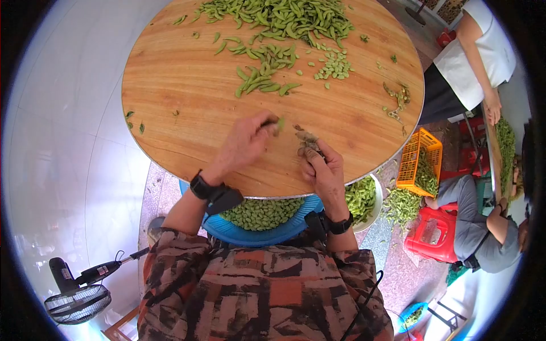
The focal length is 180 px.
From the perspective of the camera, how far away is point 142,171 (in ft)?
3.405

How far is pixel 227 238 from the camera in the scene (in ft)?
1.223

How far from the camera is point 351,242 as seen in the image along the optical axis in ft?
1.106

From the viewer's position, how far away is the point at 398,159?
107.3 cm

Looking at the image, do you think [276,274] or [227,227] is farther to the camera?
[227,227]

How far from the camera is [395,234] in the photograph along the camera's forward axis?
1013mm

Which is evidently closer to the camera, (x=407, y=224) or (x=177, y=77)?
(x=177, y=77)

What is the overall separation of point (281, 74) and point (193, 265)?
0.468 meters

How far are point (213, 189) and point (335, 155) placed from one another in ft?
0.714

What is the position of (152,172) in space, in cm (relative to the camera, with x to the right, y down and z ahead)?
(-93.3, 7.0, 115.1)

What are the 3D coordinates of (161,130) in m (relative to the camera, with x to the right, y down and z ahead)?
(-0.281, -0.084, 0.382)

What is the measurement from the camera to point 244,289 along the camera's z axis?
0.221 meters

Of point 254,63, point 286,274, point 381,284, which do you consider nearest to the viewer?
point 286,274

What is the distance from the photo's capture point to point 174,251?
10.47 inches

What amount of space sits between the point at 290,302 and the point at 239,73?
0.478 metres

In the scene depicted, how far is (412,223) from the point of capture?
40.03 inches

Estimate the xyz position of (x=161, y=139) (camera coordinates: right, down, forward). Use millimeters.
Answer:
(-279, -62, 382)

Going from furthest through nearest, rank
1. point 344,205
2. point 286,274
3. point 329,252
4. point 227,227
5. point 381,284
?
point 381,284 > point 227,227 > point 329,252 > point 344,205 > point 286,274

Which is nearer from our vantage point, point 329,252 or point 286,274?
point 286,274

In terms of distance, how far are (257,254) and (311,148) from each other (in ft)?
0.745

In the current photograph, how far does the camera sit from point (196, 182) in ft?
0.889

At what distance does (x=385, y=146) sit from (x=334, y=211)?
21.1cm

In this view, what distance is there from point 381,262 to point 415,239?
34.0 centimetres
